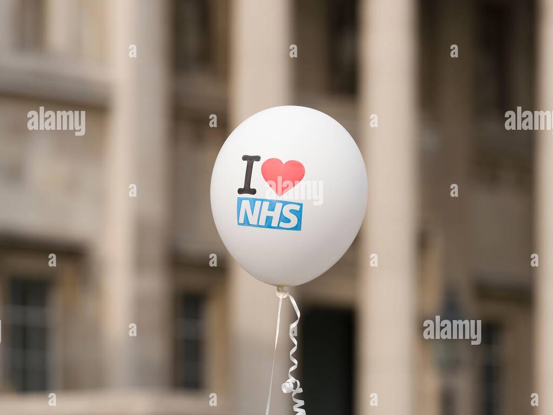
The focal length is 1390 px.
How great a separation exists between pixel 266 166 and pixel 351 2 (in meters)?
19.2

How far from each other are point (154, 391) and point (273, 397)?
2288mm

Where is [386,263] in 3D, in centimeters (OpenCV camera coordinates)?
(183, 93, 2310)

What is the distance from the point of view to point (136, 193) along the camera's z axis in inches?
939

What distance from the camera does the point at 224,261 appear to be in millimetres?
25602

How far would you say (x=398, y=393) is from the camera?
22396 millimetres

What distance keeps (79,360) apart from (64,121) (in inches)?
162

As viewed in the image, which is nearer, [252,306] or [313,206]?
[313,206]

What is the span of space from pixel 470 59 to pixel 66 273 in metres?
10.7

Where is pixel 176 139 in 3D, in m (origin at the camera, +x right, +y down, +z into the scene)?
(-1.80, -1.22, 25.16)

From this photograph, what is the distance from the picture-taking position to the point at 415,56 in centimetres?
2474

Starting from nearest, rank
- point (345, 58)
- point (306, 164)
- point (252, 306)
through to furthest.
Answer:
point (306, 164) → point (252, 306) → point (345, 58)

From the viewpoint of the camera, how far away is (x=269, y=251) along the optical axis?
9.84 m

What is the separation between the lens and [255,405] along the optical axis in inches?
912

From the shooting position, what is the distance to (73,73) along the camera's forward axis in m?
24.3

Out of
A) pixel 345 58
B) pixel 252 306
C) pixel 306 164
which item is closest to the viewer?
pixel 306 164

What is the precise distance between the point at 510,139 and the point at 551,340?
636 cm

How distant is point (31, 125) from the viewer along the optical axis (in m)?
23.7

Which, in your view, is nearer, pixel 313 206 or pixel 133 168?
pixel 313 206

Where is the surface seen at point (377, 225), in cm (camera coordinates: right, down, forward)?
(168, 31, 2320)

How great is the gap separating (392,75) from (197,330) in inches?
235

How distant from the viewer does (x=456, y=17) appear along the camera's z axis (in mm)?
29824
